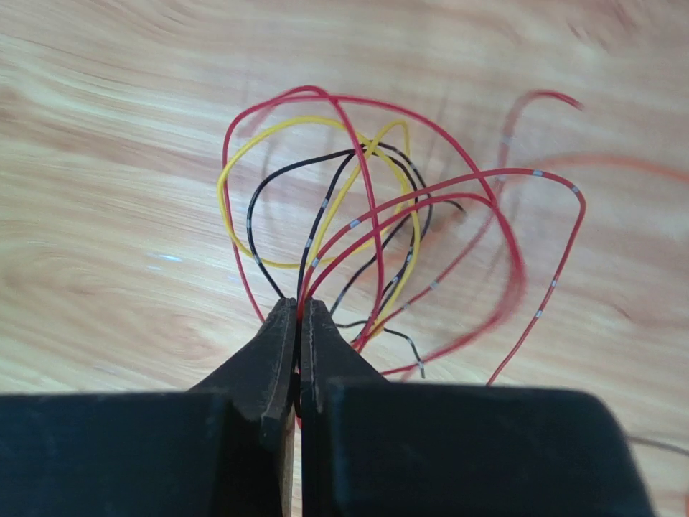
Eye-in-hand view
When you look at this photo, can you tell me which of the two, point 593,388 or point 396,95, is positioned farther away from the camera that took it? point 593,388
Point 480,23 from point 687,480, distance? approximately 23.9 cm
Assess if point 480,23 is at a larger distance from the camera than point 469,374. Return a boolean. false
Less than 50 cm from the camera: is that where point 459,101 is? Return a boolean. true
